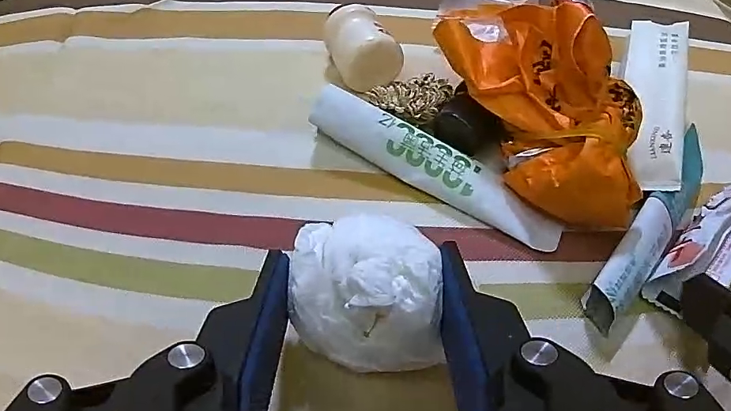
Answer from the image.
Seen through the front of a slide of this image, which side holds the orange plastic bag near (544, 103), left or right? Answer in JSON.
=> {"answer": "right"}
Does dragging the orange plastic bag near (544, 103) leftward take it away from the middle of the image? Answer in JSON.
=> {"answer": "no"}
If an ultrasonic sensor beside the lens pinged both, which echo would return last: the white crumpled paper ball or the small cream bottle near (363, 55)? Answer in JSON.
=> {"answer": "the small cream bottle"}
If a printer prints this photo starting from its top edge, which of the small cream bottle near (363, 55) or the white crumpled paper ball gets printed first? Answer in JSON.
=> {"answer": "the small cream bottle"}
